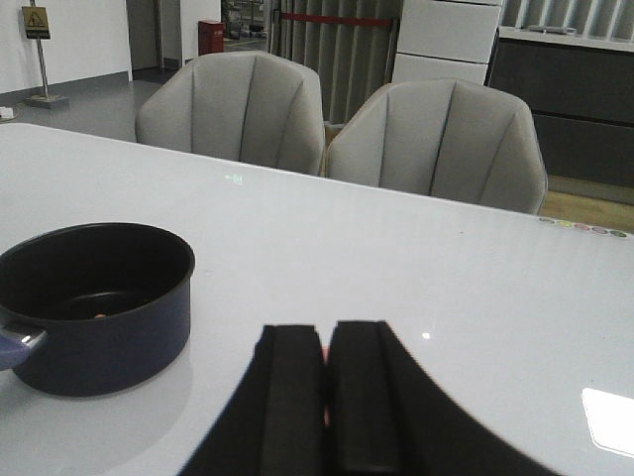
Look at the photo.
Question: Could you check if the surface at column 501, row 195 is closer to the camera than 49 cm?
Answer: nope

Question: quick q: the surface at column 258, row 244 farther from cam than the surface at column 442, row 319?
Answer: yep

Question: Do you think the surface at column 488, row 335 or the surface at column 619, row 421 is closer to the camera?
Answer: the surface at column 619, row 421

